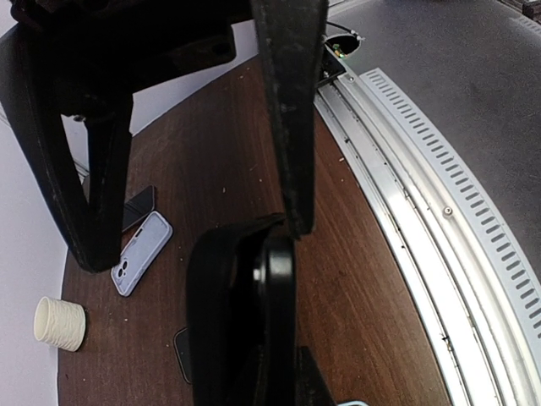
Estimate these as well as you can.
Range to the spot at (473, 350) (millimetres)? The spot at (473, 350) sits about 200 mm away.
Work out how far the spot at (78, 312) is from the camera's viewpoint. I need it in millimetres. I'd estimate 443 mm.
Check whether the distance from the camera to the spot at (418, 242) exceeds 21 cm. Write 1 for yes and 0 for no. 1
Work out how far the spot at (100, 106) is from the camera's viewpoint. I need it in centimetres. The spot at (100, 106) sits about 9.0 cm away.
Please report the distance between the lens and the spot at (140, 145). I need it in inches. Maybe 25.7 in.
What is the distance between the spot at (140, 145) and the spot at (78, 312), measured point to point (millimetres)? The distance is about 424 mm.
